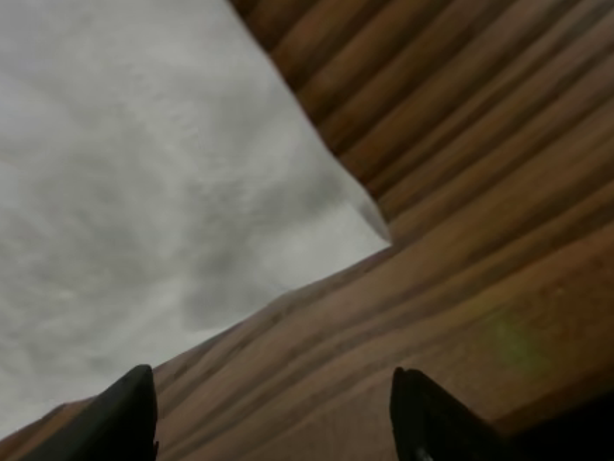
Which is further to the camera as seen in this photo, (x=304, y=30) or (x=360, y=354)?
(x=360, y=354)

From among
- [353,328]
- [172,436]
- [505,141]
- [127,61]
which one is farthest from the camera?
[172,436]

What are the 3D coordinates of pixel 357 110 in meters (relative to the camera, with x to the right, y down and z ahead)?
(0.009, -0.023, 0.086)

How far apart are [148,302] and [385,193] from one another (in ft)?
0.205

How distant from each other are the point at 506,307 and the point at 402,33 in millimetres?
87

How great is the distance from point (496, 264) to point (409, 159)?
4.3 cm

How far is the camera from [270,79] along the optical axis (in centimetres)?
7.9

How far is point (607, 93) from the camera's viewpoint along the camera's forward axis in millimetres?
90

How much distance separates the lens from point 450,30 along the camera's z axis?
7.8 cm

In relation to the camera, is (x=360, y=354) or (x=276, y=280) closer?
(x=276, y=280)

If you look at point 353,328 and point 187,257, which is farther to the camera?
point 353,328

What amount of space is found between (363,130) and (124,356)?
0.288 ft

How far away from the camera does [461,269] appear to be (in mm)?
118

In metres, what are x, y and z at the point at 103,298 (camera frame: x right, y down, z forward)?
(-0.049, 0.017, 0.108)

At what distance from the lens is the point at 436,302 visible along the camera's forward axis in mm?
126

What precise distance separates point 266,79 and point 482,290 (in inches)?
3.25

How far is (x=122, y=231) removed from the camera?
96 mm

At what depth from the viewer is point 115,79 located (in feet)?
0.247

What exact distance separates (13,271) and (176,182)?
0.150 feet

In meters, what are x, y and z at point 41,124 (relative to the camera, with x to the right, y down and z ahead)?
(-0.048, -0.019, 0.079)

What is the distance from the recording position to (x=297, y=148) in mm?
88

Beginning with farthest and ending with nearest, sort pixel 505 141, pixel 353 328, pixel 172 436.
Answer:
1. pixel 172 436
2. pixel 353 328
3. pixel 505 141

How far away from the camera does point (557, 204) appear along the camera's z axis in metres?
0.108
